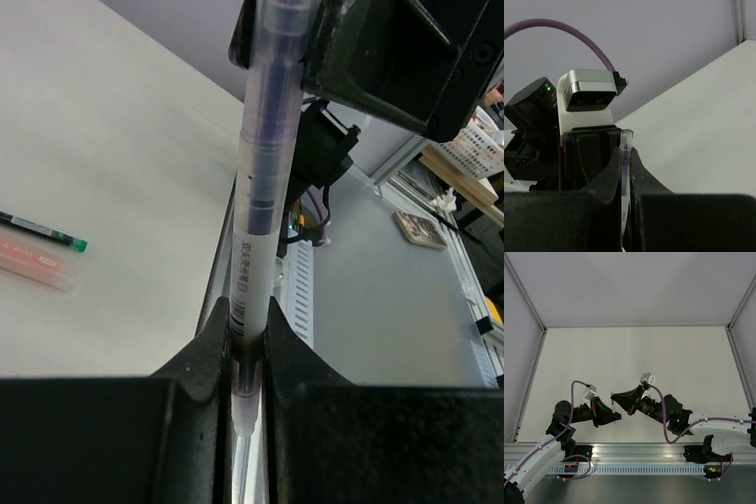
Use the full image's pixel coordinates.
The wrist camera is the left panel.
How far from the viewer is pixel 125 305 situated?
34.3 centimetres

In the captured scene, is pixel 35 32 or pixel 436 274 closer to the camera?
pixel 35 32

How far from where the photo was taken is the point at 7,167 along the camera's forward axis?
35.3cm

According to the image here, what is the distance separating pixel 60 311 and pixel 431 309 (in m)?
0.577

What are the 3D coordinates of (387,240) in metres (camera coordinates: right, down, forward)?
(0.244, -0.020, 0.739)

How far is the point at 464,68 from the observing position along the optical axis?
0.383ft

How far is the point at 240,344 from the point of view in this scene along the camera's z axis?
11.0cm

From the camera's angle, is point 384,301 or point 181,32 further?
point 181,32

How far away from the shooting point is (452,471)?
3.0 centimetres

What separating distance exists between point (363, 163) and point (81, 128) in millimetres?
588

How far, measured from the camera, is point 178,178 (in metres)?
0.489

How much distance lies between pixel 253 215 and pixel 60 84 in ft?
1.542

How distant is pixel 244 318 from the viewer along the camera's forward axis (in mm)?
105

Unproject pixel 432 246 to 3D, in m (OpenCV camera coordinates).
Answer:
(0.366, -0.012, 0.830)

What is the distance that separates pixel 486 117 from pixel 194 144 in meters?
1.017

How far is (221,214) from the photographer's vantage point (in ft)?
1.624

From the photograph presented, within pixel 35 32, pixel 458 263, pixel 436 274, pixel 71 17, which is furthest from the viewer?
pixel 458 263

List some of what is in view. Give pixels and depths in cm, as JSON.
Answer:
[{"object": "green pen", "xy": [9, 218], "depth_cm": 31.8}, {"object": "white basket", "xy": [475, 147], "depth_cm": 97.7}, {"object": "orange pen", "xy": [0, 247], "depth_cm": 29.4}]
